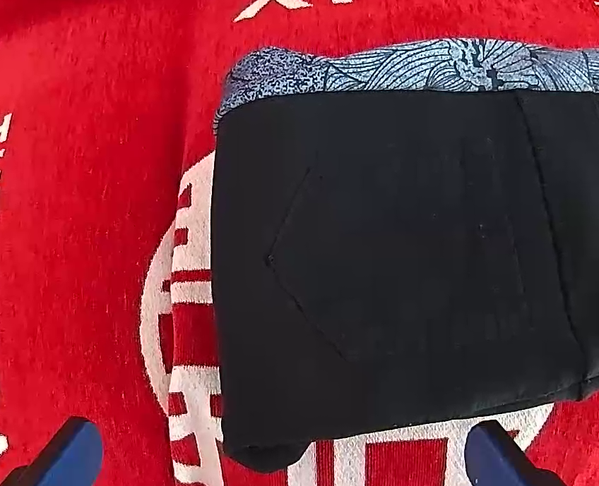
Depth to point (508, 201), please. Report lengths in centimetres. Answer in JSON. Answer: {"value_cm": 19.8}
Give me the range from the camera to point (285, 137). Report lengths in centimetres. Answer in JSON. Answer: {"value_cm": 20.6}
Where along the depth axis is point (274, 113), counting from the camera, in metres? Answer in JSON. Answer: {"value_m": 0.207}
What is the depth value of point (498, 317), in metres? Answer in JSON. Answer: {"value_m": 0.187}
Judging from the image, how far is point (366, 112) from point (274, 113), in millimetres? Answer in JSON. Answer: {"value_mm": 44}
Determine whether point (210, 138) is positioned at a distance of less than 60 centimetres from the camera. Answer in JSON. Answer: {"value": true}
